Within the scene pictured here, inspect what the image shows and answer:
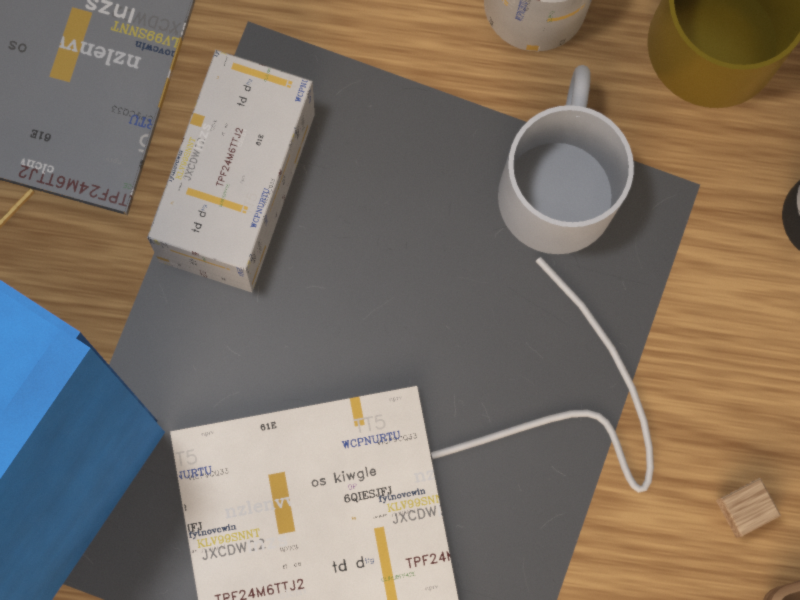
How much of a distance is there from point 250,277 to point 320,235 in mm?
67

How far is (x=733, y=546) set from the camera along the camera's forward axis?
1.119 metres

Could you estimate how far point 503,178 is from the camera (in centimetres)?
111.6

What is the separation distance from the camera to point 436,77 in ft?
3.843

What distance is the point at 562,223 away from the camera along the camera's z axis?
1075 mm

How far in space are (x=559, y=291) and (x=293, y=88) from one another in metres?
0.216

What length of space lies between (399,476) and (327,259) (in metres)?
0.148

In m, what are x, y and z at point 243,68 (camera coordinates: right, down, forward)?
(-0.096, -0.142, 1.092)

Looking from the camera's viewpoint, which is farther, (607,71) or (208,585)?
(607,71)

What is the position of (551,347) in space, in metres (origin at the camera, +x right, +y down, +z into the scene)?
(0.097, 0.030, 1.139)

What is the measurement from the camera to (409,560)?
1100 millimetres

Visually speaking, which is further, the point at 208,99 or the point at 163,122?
the point at 163,122

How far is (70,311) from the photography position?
1135 millimetres

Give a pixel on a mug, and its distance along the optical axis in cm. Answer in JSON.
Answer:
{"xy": [565, 174], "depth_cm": 115.7}

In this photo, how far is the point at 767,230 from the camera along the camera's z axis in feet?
3.800

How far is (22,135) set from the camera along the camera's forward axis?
1146 mm

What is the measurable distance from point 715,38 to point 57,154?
437mm
